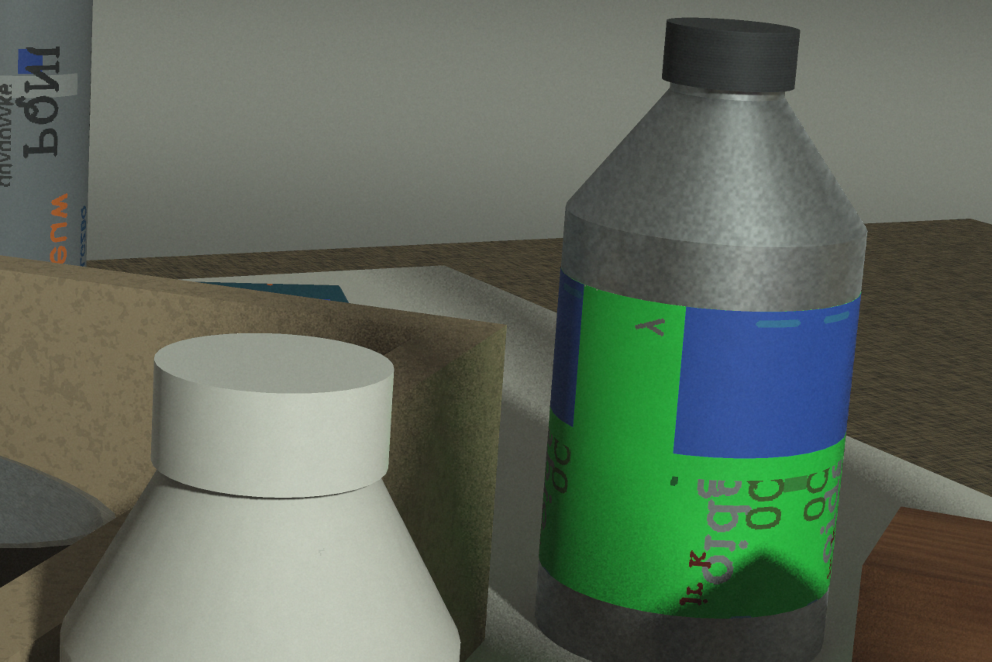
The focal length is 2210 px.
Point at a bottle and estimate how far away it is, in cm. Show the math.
Position in the image: (701, 371)
Opposite edges: (556, 331), (854, 356)
Size in pixels = sqrt((854 - 556)^2 + (356 - 331)^2) = 299 px
Actual size: about 6.7 cm
Distance = focal length * actual size / size in pixels = 2210 * 6.7 / 299 = 49.5 cm
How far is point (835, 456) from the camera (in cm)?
50.1
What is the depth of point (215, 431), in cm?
26.5
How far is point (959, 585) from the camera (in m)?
0.395
